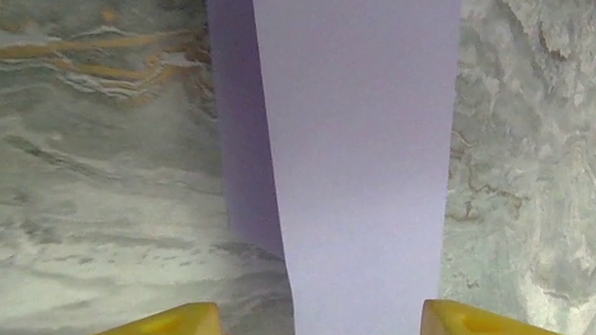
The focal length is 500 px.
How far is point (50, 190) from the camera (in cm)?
11.0
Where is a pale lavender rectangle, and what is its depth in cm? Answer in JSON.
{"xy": [231, 9], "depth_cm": 12.4}
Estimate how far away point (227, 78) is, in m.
0.130
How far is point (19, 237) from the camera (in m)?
0.109
